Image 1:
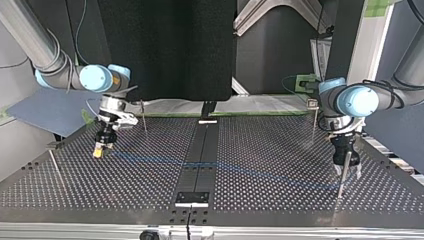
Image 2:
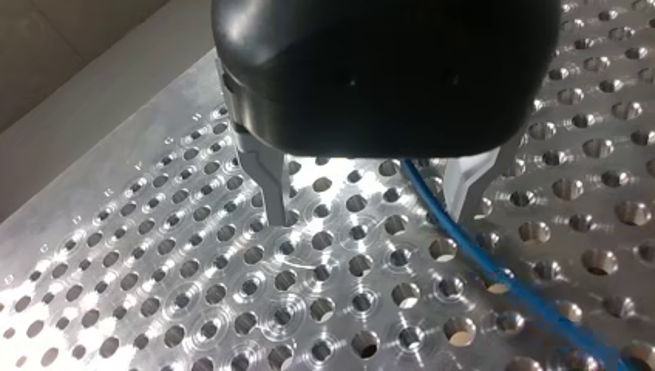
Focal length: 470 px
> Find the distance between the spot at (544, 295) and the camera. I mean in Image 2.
13.6 cm
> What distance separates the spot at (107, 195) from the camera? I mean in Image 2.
24.0 cm
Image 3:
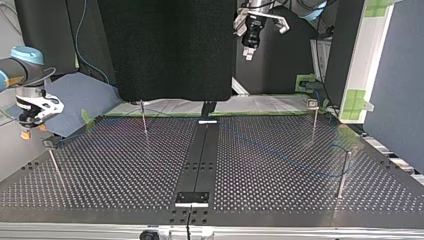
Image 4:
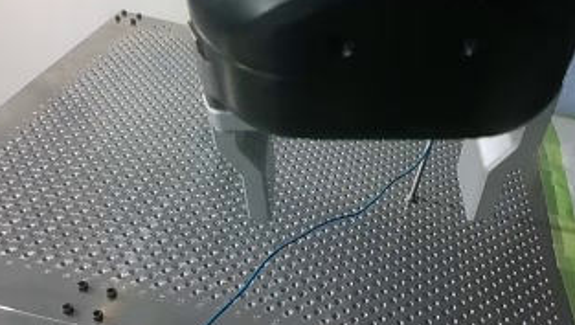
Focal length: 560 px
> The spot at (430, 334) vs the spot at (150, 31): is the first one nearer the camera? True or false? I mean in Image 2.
true
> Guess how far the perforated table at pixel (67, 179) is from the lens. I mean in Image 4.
71.0 cm
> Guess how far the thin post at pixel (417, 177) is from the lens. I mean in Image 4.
75.2 cm
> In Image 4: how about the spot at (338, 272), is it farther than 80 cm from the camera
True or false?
false
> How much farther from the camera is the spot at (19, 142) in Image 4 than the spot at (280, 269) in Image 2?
58.4 cm
